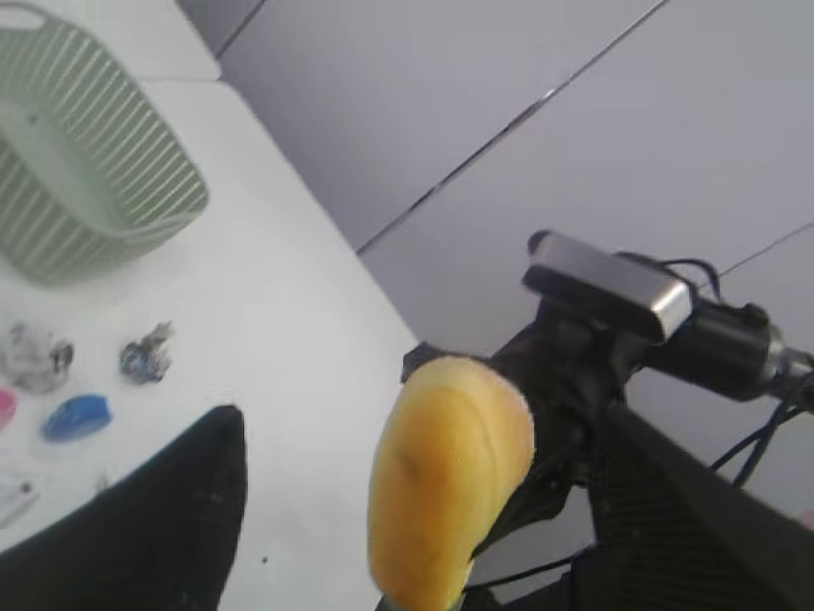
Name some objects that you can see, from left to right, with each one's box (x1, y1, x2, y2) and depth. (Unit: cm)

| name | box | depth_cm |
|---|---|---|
| green plastic basket | [0, 3, 209, 284] | 59.9 |
| pink object | [0, 388, 17, 430] | 39.3 |
| crumpled grey object | [0, 323, 75, 393] | 43.3 |
| white plastic wrapper | [0, 453, 39, 530] | 40.2 |
| blue plastic object | [41, 395, 112, 443] | 42.5 |
| crumpled grey object | [120, 322, 174, 384] | 51.0 |

